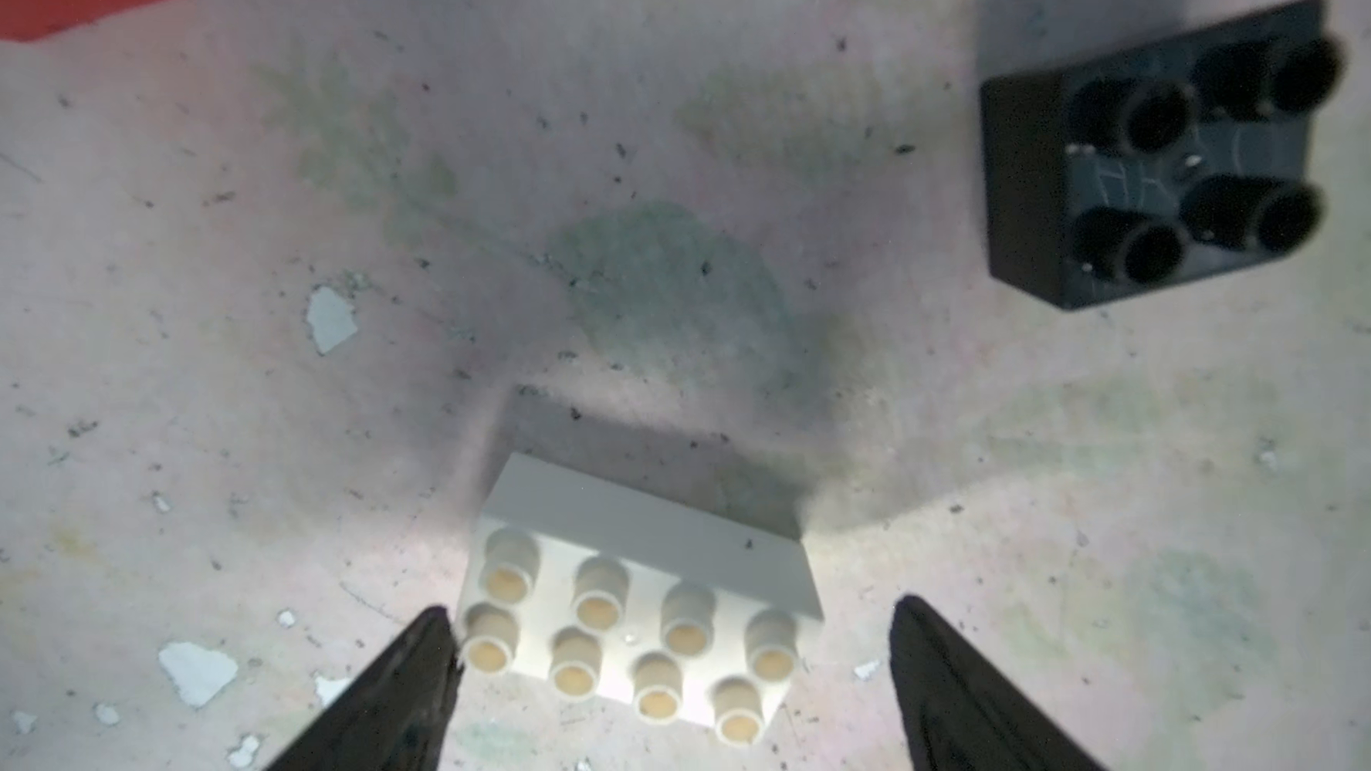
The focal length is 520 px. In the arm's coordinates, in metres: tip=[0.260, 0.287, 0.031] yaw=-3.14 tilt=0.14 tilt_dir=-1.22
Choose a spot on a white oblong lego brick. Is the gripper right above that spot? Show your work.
White oblong lego brick: at (638, 608)
Spot straight below the gripper: (665, 620)
Offset right in the picture ~ -0.004 m
Offset up in the picture ~ 0.005 m
Picture right, in the arm's axes = (cos(yaw), sin(yaw)) = (cos(-3.14), sin(-3.14)) = (-1.000, -0.002)
Picture up, in the arm's axes = (-sin(yaw), cos(yaw)) = (0.002, -1.000)
Move = offset right * picture right + offset up * picture up = -0.004 * (-1.000, -0.002) + 0.005 * (0.002, -1.000) = (0.004, -0.005) m
Goal = tip + move = (0.260, 0.287) + (0.004, -0.005) = (0.264, 0.282) m
Distance to move = sqrt(0.004**2 + (-0.005)**2) = 0.006 m
Lined up (within 0.02 m)? 0.006 < 0.02, so yes
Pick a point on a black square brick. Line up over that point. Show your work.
Black square brick: at (1149, 159)
Spot straight below the gripper: (665, 620)
Offset right in the picture ~ 0.063 m
Offset up in the picture ~ 0.076 m
Picture right, in the arm's axes = (cos(yaw), sin(yaw)) = (cos(-3.14), sin(-3.14)) = (-1.000, -0.002)
Picture up, in the arm's axes = (-sin(yaw), cos(yaw)) = (0.002, -1.000)
Move = offset right * picture right + offset up * picture up = 0.063 * (-1.000, -0.002) + 0.076 * (0.002, -1.000) = (-0.063, -0.076) m
Goal = tip + move = (0.260, 0.287) + (-0.063, -0.076) = (0.197, 0.211) m
Distance to move = sqrt((-0.063)**2 + (-0.076)**2) = 0.099 m
Lined up before the move (within 0.02 m)? 0.099 >= 0.02, so no
